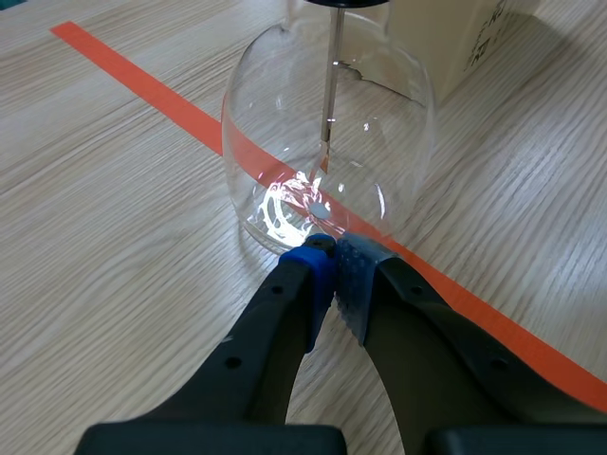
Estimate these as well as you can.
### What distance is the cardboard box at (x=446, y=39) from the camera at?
22.4 cm.

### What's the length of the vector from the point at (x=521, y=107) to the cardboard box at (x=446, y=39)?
8.0 cm.

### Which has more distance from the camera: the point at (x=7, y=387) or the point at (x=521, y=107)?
The point at (x=521, y=107).

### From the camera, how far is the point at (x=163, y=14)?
32.6 cm.

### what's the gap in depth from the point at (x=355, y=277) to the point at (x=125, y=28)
19.9 cm.

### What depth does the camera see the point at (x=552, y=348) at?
16.7 cm.

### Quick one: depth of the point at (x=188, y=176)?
22.1 cm.

